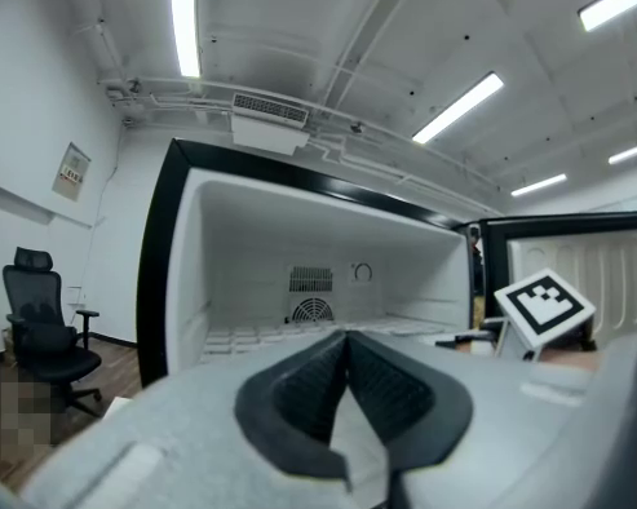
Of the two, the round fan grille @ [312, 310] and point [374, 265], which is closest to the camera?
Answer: the round fan grille @ [312, 310]
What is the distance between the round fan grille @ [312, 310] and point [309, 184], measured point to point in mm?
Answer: ~256 millimetres
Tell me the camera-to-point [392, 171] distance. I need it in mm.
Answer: ~2709 millimetres
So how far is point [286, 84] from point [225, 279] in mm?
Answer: ~2688 millimetres
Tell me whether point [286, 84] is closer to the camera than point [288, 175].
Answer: no
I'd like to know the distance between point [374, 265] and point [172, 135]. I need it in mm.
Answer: ~3302 millimetres
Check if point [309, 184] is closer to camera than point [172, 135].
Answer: yes
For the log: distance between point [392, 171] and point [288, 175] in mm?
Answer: ~3058 millimetres
